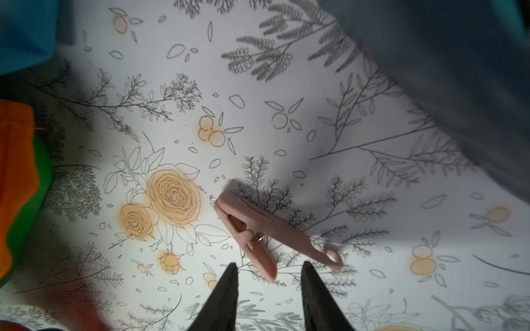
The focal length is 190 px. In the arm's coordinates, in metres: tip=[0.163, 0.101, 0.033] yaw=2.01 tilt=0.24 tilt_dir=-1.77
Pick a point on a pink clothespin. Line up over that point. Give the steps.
Pink clothespin: at (258, 226)
Where the gripper would land: (276, 239)
Error right in the image ≈ -0.009 m
Error up in the image ≈ 0.016 m
Image right, in the arm's axes = (cos(yaw), sin(yaw)) = (cos(2.01), sin(2.01)) = (-0.425, 0.905)
Image up, in the arm's axes = (-sin(yaw), cos(yaw)) = (-0.905, -0.425)
Move = error right × image right + error up × image up = -0.009 × (-0.425, 0.905) + 0.016 × (-0.905, -0.425) = (-0.011, -0.015) m
Goal = tip + move = (0.163, 0.101) + (-0.011, -0.015) = (0.152, 0.086) m
Distance to move = √((-0.011)² + (-0.015)²) = 0.019 m
Lined up before the move (within 0.02 m)? 0.019 < 0.02, so yes
